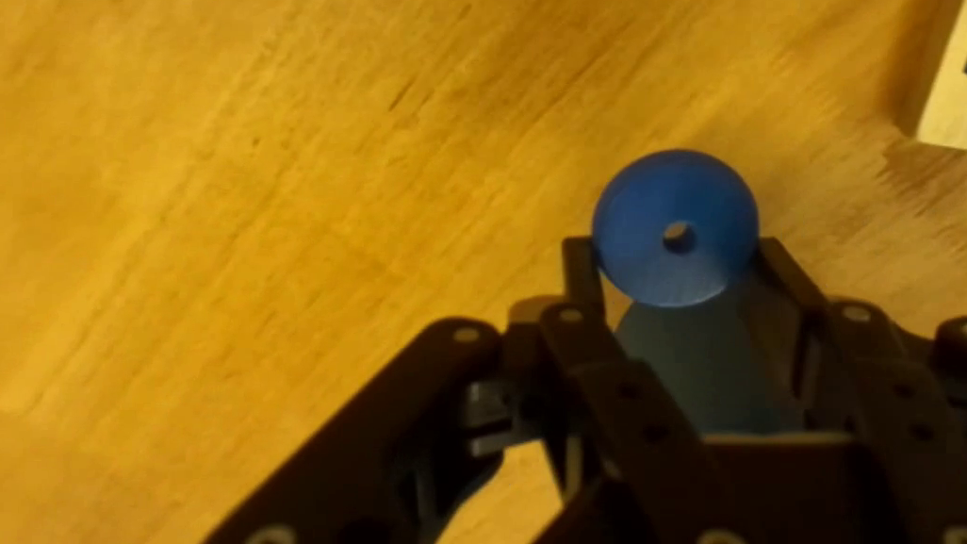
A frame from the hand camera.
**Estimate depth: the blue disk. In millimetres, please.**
161

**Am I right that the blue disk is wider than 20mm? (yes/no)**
Yes

